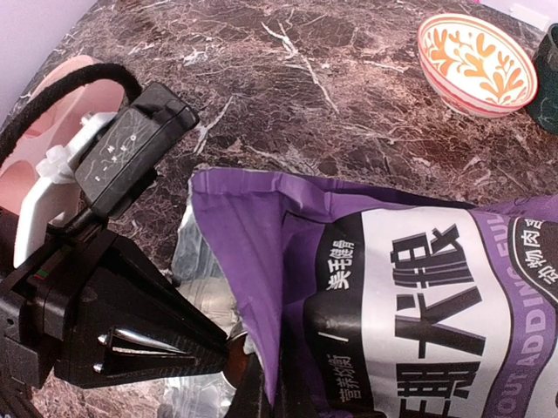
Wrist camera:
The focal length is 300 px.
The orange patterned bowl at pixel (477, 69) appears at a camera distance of 224 mm.
